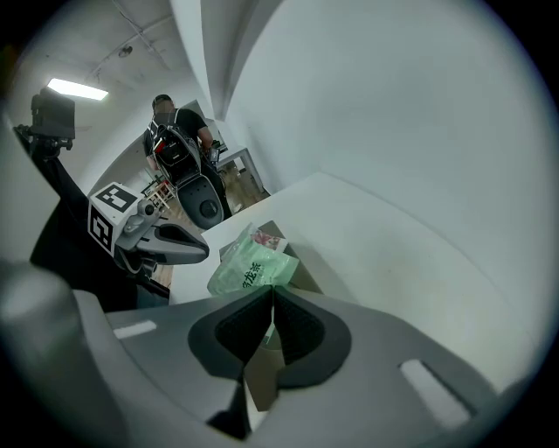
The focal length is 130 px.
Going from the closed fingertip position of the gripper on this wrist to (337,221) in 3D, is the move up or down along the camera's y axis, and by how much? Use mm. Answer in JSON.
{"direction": "up", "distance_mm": 51}

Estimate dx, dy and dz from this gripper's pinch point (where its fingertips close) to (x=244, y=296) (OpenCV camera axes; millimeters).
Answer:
(-15, 0, -22)

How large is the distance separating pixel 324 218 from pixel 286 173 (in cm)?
64.2

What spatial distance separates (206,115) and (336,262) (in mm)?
3963

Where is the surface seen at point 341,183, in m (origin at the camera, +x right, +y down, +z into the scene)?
(0.201, -0.117, 0.378)

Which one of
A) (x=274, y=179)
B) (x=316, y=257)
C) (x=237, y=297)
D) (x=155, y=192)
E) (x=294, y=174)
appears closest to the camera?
(x=237, y=297)

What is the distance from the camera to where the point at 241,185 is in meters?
2.803

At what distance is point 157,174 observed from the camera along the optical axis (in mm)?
3810

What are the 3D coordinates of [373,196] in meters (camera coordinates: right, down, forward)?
(0.253, -0.064, 0.296)

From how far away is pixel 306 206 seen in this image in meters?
0.352

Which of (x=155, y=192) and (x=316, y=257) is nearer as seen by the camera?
(x=316, y=257)

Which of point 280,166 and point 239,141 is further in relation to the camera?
point 239,141

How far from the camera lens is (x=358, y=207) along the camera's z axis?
28.6 cm

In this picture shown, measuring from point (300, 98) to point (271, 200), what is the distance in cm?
36.0

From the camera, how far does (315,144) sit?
422 millimetres

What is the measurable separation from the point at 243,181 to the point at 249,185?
1.384ft

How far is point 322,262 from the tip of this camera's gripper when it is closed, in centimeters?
15.3

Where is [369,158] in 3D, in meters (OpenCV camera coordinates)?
(0.224, -0.148, 0.260)

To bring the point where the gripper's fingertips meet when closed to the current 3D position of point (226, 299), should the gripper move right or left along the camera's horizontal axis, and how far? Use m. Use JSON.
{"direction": "left", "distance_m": 0.024}

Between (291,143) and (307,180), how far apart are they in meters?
0.262

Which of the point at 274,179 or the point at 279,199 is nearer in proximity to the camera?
the point at 279,199

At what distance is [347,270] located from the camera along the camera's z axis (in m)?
0.199

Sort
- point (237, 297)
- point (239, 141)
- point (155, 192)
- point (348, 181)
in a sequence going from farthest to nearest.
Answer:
point (155, 192), point (239, 141), point (348, 181), point (237, 297)

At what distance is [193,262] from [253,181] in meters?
2.739

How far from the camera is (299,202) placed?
37.5 centimetres

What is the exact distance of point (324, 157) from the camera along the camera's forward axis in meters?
0.417

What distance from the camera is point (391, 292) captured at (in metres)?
0.147
